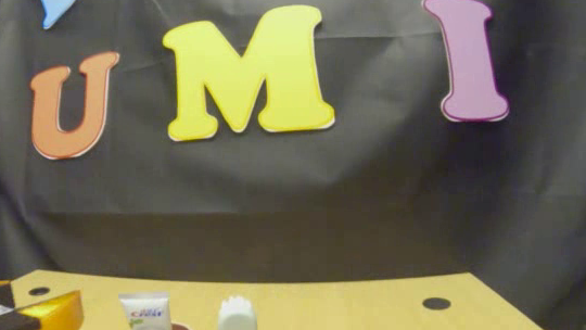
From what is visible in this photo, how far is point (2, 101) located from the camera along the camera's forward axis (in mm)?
807

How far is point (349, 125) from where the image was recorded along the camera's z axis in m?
0.680

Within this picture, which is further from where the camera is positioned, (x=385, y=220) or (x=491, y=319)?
(x=385, y=220)

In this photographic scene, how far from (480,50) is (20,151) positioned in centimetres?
120.8

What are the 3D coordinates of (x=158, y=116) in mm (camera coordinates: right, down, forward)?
(-303, -133, 755)

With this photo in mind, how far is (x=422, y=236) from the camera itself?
68.3cm

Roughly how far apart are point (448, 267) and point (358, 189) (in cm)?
28.9

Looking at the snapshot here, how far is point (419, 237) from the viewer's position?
0.684 metres

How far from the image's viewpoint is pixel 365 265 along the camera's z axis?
27.72 inches

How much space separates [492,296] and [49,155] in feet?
3.695

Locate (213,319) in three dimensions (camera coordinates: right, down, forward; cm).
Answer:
(-13.3, 30.1, 53.4)

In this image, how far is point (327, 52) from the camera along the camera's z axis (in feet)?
2.264

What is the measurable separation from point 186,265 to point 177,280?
52 mm

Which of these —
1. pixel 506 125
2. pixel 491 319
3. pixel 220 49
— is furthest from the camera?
pixel 220 49

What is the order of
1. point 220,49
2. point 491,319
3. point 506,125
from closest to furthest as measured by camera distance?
point 491,319, point 506,125, point 220,49

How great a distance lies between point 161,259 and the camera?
73.6 cm

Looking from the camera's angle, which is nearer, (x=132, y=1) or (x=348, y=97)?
(x=348, y=97)

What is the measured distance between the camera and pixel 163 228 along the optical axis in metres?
0.730

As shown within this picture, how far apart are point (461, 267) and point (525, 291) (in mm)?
188

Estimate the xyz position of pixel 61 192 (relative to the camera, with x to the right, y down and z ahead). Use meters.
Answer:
(-0.601, 0.064, 0.765)

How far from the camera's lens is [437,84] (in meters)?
0.636

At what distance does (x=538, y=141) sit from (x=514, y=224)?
0.673 feet

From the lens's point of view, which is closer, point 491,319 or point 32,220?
point 491,319
